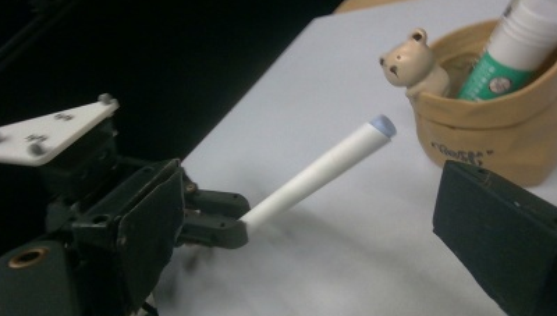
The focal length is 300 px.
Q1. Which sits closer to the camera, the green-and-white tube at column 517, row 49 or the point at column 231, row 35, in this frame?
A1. green-and-white tube at column 517, row 49

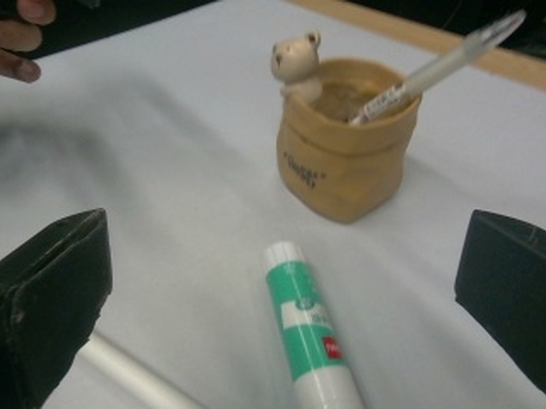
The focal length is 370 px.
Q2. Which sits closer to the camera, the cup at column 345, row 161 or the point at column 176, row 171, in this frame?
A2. cup at column 345, row 161

